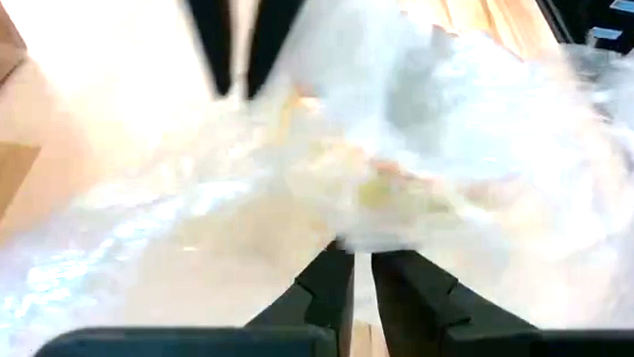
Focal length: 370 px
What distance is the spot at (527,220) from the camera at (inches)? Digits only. 8.8
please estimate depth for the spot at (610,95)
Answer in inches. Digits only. 12.2
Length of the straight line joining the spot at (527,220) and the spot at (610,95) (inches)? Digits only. 7.1
